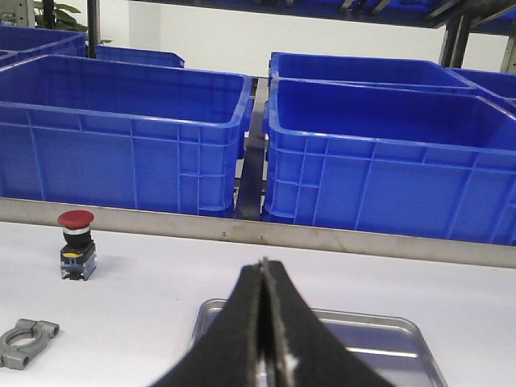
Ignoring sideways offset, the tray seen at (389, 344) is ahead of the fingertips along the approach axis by 22.6 centimeters.
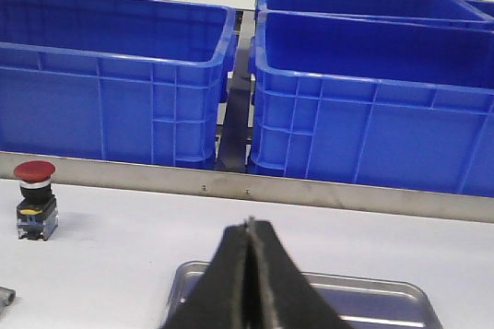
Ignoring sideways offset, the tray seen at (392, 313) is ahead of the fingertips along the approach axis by 22.7 centimeters.
